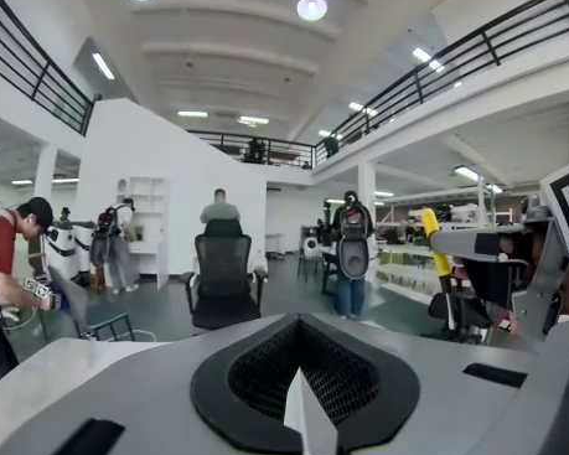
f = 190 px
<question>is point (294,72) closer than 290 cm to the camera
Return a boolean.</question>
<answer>False</answer>
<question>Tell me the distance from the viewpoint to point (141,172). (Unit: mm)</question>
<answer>2923 mm.</answer>
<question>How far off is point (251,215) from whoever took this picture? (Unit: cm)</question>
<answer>361.8 cm.</answer>
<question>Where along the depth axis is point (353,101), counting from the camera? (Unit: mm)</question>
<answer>5598 mm.</answer>
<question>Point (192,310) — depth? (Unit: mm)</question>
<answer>1342 mm.</answer>
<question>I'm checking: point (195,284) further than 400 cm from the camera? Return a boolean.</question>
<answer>False</answer>
